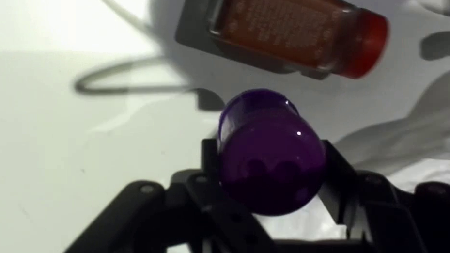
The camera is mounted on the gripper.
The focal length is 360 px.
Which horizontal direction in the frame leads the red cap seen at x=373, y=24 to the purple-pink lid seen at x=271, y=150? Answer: Left.
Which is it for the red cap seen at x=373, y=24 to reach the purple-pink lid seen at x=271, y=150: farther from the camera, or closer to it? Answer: Closer.
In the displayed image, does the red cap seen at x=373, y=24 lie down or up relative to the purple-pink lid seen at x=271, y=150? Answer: Up.
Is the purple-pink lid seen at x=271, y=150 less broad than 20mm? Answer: No.
